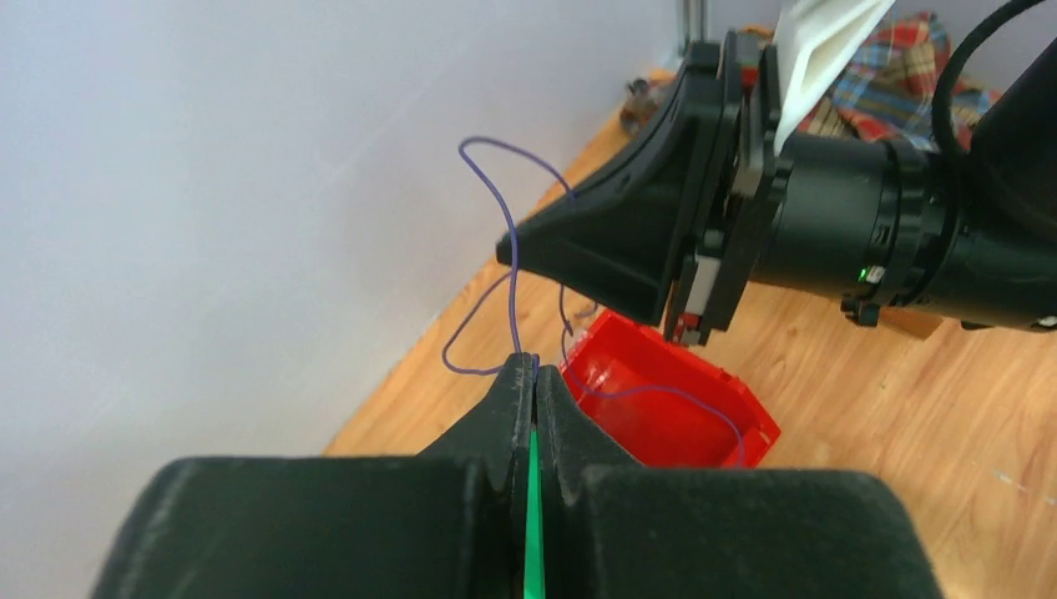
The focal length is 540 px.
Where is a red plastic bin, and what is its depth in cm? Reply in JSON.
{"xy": [669, 433], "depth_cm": 50.7}
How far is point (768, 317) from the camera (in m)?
0.54
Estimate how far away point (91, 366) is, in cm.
36.9
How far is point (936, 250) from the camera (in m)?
0.17
